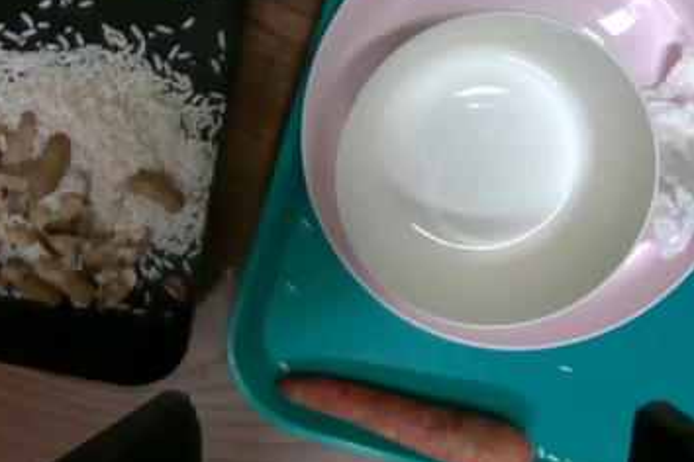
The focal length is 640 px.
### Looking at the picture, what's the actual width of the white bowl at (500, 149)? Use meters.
0.124 meters

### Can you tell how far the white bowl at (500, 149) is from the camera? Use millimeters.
277 millimeters

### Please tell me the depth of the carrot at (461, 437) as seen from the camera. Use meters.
0.294 meters

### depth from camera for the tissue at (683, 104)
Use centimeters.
26.6 centimeters

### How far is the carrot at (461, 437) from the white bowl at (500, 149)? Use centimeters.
13.4 centimeters

